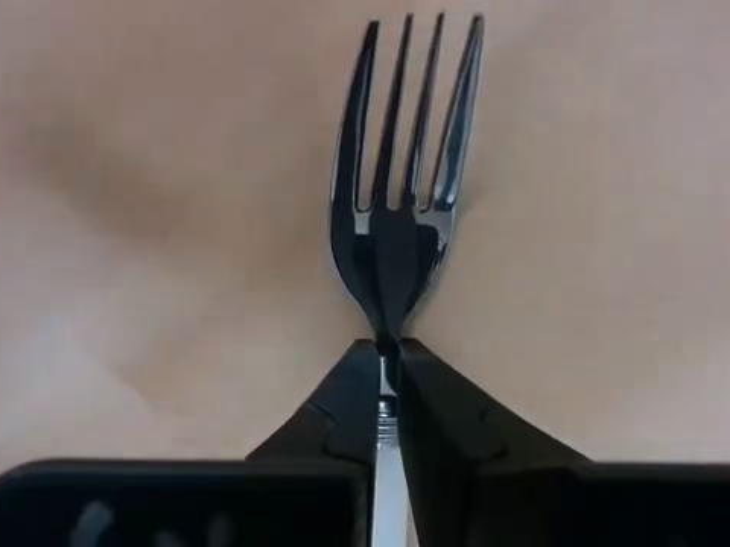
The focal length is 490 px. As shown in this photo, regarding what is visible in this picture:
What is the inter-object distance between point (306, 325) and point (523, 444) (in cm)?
5.1

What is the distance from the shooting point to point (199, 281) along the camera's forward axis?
95mm

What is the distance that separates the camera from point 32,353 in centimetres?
10.1

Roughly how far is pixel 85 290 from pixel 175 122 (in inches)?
1.55

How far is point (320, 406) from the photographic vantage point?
0.234ft

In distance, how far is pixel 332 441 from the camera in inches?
2.42

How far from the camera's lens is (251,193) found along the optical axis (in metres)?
0.088

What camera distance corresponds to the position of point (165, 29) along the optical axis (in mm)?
77

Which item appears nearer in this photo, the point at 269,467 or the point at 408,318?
the point at 269,467

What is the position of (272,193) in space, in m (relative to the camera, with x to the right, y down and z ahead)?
(-0.017, -0.014, 0.088)

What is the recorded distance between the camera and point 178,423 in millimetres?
110

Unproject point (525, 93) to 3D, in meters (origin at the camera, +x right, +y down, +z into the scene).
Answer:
(0.027, -0.030, 0.083)

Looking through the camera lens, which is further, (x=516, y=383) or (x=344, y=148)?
(x=516, y=383)

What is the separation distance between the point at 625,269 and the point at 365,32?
66 millimetres

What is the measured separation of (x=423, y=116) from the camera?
0.270 feet

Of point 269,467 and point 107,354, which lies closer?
point 269,467

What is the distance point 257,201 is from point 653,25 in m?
0.071

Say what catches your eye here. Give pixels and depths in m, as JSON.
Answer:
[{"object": "white-handled fork", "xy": [403, 199], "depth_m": 0.090}]
